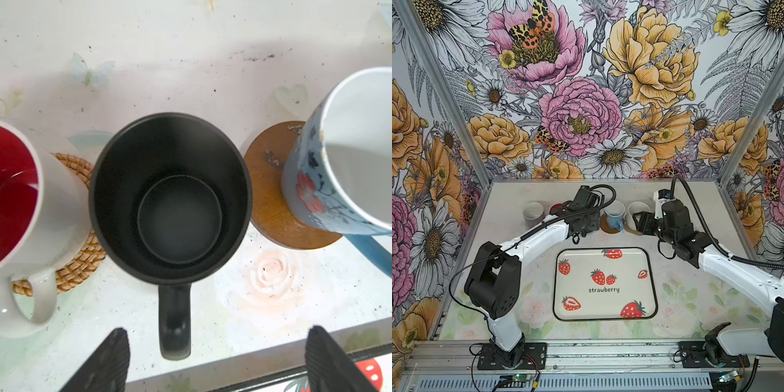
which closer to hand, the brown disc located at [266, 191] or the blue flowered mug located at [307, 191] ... the blue flowered mug
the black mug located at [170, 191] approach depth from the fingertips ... 15 cm
